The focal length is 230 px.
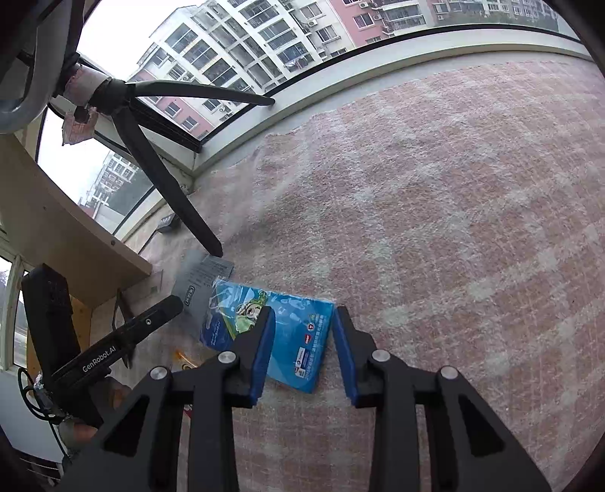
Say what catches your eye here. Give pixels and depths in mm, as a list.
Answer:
- blue cartoon packet (291, 333): 133 mm

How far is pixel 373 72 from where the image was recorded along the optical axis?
0.183 metres

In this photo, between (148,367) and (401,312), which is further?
(148,367)

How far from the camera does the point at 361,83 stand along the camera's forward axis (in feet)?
0.641

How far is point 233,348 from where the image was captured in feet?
0.284

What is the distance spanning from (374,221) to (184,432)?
0.811 feet

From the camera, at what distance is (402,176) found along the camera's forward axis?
0.452 feet

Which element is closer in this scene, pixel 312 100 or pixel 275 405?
pixel 275 405

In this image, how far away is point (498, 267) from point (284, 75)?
0.289m

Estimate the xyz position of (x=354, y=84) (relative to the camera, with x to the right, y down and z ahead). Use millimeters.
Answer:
(54, -179, 198)

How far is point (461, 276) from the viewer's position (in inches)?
3.92

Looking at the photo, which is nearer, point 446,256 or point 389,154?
point 446,256

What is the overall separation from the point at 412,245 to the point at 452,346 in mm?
59

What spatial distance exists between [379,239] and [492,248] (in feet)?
0.223

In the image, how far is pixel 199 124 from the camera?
271 mm

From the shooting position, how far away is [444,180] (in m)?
0.121

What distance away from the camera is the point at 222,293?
0.571 feet

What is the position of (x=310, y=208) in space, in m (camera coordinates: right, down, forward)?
(0.005, -0.032, 0.168)
